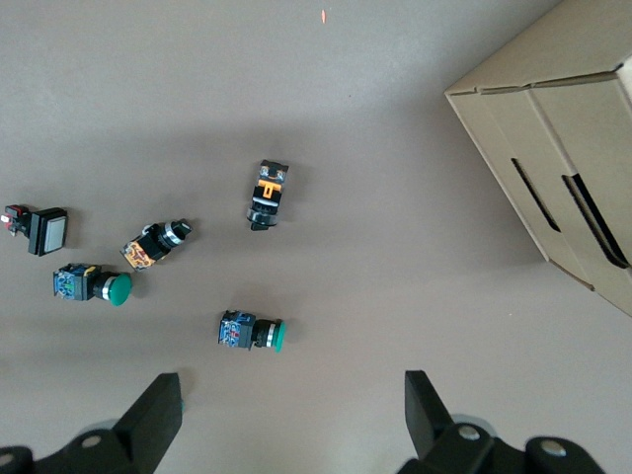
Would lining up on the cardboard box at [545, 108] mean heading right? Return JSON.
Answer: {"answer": true}
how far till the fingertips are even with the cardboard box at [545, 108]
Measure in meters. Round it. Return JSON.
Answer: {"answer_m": 0.09}
